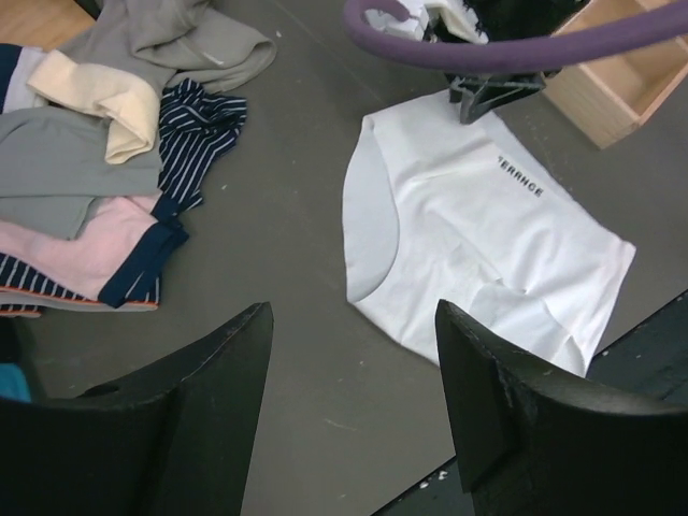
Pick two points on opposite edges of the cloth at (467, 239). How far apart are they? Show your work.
True span ≈ 27.4 cm
Edge pixels: (345, 184), (613, 306)
Apparent span = √((613 − 345)² + (306 − 184)²) = 294 px
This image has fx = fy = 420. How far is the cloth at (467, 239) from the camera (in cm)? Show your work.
Depth = focal length × true span ÷ apparent span = 420 × 27.4 ÷ 294 = 39.1 cm
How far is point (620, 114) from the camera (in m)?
0.38
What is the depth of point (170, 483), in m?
0.07
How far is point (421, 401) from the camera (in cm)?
34.2
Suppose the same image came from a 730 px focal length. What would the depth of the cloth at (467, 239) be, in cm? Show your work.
Depth = focal length × true span ÷ apparent span = 730 × 27.4 ÷ 294 = 68.0 cm
